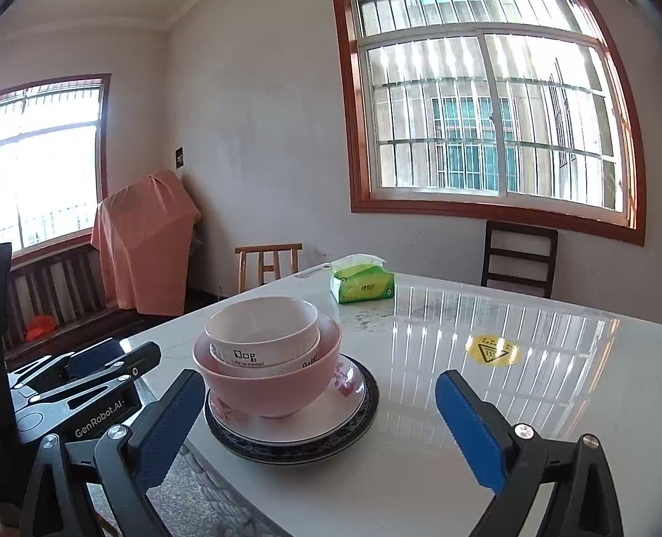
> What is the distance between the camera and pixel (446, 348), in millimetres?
Close to 413 millimetres.
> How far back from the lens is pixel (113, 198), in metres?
The depth is 1.800 metres.
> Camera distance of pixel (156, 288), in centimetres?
Estimated at 191.6 centimetres.
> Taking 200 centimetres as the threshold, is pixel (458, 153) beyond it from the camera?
No.
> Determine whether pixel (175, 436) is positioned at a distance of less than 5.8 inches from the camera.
Yes.
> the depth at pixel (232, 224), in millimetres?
Pixel (232, 224) sits about 2045 millimetres away.
